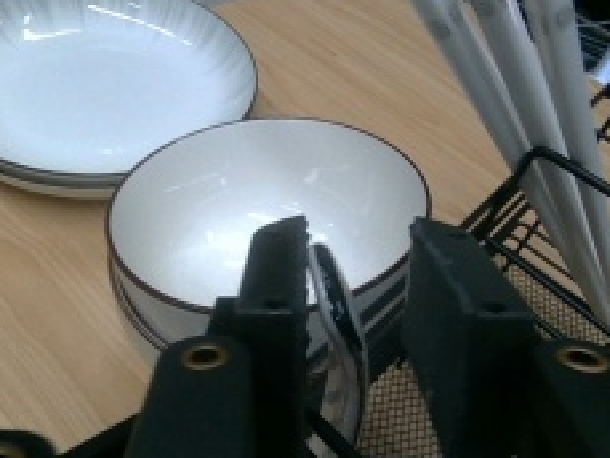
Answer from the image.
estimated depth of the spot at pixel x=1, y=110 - 0.32 m.
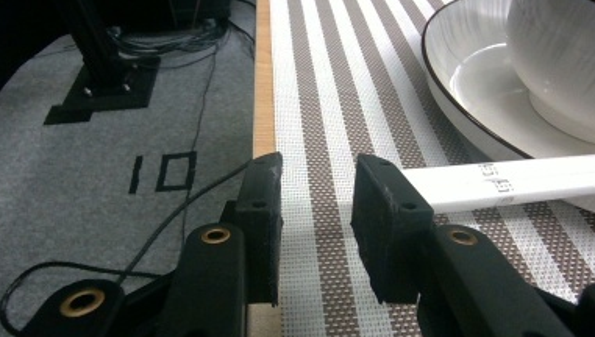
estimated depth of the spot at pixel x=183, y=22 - 1.40 m.
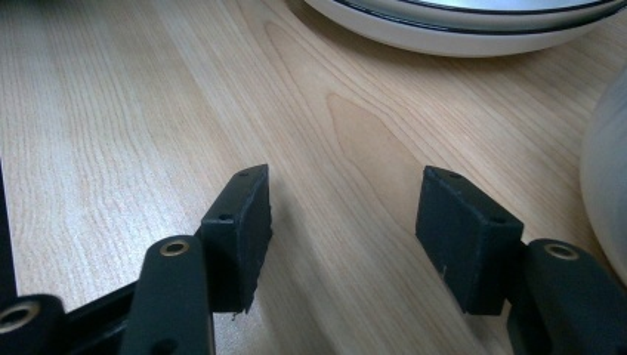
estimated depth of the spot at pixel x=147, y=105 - 0.14 m.
